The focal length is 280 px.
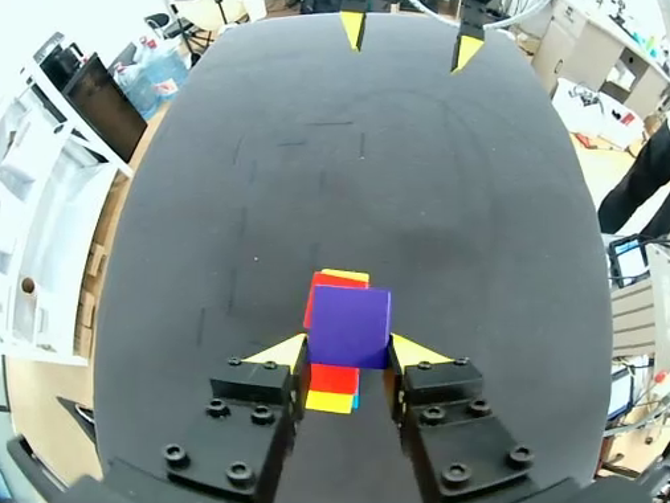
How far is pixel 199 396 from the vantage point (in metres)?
0.24

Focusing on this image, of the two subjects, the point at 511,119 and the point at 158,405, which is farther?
the point at 511,119

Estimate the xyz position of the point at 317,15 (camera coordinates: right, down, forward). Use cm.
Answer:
(-4.7, -52.0, 45.2)

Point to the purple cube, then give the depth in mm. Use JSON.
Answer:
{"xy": [348, 326], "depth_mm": 102}

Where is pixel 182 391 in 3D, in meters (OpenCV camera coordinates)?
(-0.167, 0.155, 0.244)

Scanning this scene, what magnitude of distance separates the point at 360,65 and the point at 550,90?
182.5cm

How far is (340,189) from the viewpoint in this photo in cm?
30.2

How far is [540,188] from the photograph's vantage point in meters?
0.28

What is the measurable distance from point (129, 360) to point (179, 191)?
0.23 m

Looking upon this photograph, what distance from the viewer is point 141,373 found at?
9.87 inches

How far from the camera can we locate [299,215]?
296 mm

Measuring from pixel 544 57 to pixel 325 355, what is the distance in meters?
2.25

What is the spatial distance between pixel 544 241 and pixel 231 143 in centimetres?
42.0

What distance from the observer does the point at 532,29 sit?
1269mm

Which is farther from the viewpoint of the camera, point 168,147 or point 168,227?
point 168,147

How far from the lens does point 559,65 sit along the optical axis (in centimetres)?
103.1

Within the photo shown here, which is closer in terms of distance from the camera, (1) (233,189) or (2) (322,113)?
(1) (233,189)

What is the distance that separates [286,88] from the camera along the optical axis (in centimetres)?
36.8
